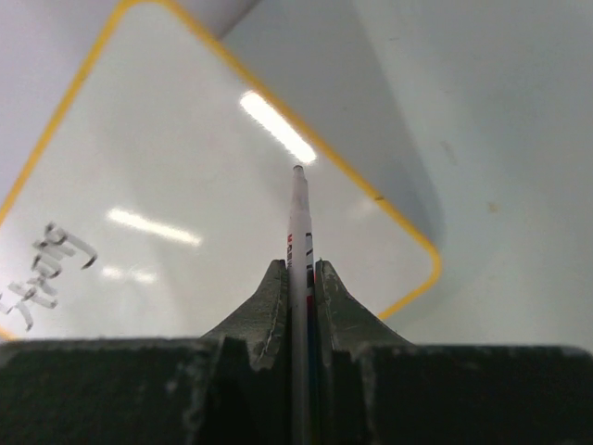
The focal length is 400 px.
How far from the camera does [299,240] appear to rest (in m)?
0.142

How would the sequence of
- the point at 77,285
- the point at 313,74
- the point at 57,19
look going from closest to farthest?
the point at 77,285
the point at 313,74
the point at 57,19

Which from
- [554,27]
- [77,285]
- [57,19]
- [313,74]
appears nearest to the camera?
[554,27]

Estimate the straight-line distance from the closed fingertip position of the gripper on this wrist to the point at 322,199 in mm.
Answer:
129

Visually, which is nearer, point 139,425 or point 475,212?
point 139,425

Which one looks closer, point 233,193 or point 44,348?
point 44,348

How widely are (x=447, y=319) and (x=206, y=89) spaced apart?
0.241 meters

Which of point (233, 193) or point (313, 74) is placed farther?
point (313, 74)

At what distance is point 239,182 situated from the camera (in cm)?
27.6

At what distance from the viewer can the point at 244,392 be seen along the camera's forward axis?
0.119 ft

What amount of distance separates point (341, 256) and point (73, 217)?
0.206m

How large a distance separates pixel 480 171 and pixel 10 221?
1.219ft

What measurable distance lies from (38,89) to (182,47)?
462 mm

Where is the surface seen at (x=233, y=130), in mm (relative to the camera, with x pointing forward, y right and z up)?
(260, -41, 60)

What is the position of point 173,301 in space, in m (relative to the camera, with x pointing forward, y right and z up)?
(0.335, -0.102, -0.066)

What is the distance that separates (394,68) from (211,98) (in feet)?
0.646

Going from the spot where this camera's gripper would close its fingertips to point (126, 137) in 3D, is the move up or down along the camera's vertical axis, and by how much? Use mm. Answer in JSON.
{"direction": "up", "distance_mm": 75}

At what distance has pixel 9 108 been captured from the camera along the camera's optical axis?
598 mm

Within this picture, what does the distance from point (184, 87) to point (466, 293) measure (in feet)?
0.812

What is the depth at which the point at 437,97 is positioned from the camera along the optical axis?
33.7cm

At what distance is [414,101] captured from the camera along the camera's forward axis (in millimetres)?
350

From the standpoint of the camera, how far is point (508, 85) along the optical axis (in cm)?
30.2

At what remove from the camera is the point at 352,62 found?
400 millimetres

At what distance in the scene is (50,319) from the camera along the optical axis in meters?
0.364

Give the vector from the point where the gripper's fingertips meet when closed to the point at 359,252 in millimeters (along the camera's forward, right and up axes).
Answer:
(137, 42, -4)

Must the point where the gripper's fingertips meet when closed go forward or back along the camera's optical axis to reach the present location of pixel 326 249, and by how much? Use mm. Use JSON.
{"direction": "forward", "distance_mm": 140}

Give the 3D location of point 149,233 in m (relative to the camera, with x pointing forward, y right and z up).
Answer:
(0.305, -0.111, -0.008)
